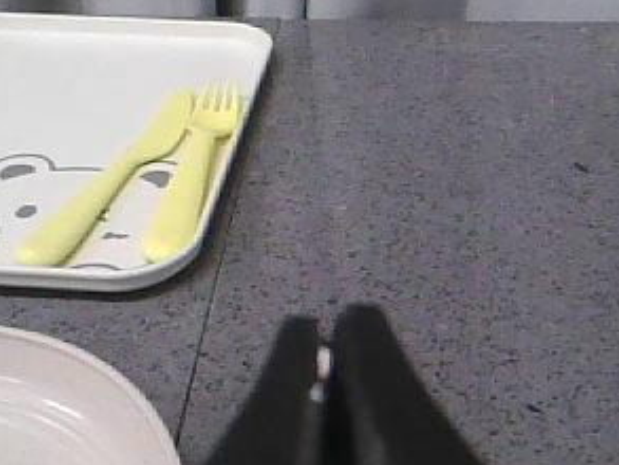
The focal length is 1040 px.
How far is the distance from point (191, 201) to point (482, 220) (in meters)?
0.133

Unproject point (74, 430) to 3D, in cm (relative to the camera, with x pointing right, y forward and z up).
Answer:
(-7.7, 35.7, -6.4)

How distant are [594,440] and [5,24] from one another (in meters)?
0.456

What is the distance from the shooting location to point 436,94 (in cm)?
58.8

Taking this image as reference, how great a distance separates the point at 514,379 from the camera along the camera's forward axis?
0.390 meters

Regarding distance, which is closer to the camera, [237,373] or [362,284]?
[237,373]

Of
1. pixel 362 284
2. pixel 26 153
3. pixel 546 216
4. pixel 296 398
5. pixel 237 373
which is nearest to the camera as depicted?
pixel 296 398

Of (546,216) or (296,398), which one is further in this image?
(546,216)

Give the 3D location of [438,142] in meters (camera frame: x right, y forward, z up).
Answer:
(0.067, 0.540, 0.047)

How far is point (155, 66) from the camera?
0.612 meters

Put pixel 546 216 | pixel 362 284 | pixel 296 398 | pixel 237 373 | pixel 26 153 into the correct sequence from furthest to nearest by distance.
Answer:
pixel 26 153
pixel 546 216
pixel 362 284
pixel 237 373
pixel 296 398

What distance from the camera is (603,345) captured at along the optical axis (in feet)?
1.329

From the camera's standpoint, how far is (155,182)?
0.499 m

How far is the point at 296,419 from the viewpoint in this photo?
0.091m

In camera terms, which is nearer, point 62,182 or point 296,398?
point 296,398

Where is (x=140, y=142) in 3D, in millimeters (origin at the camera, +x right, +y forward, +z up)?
(-86, 526, 45)

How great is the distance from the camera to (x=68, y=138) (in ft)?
1.764

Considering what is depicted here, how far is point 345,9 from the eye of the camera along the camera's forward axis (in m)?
0.686

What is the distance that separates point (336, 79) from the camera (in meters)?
0.605

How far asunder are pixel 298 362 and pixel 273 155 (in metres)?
0.430

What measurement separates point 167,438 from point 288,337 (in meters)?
0.232

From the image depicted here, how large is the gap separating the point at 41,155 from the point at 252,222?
12.3cm

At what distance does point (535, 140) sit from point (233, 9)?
0.259 meters
